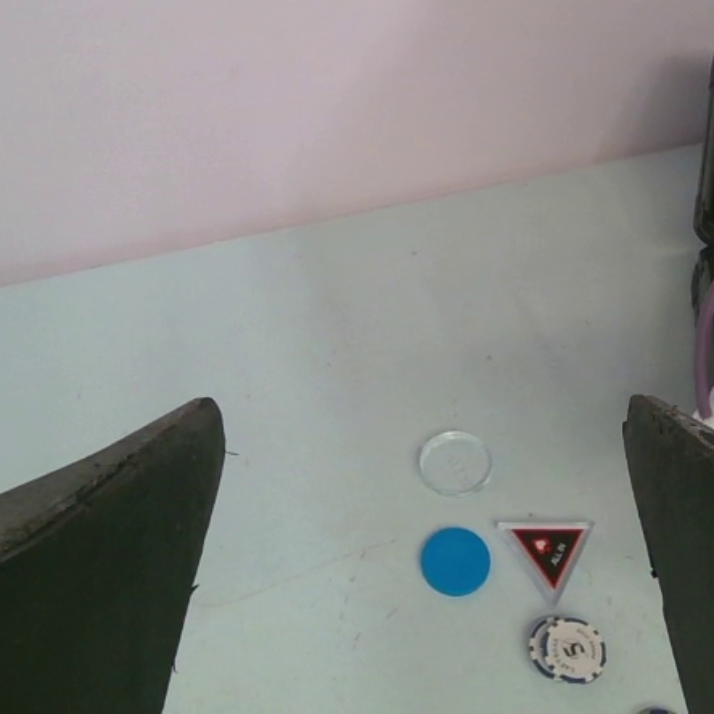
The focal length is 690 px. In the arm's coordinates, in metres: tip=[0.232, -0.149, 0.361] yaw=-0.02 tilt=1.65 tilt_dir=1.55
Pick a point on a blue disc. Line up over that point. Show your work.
Blue disc: pixel (457, 562)
Going straight down, the gripper lands: below the picture
Offset right in the picture ≈ 0.017 m
Offset up in the picture ≈ 0.133 m
Picture right, in the arm's axes = (cos(yaw), sin(yaw)) = (cos(-0.02), sin(-0.02)) = (1.000, -0.020)
Picture up, in the arm's axes = (-sin(yaw), cos(yaw)) = (0.020, 1.000)
Move = offset right * picture right + offset up * picture up = 0.017 * (1.000, -0.020) + 0.133 * (0.020, 1.000) = (0.020, 0.133) m
New position = tip + move = (0.232, -0.149) + (0.020, 0.133) = (0.252, -0.016) m
Distance to move = sqrt(0.020^2 + 0.133^2) = 0.134 m
Lined up to begin with (within 0.02 m)? 0.134 >= 0.02, so no
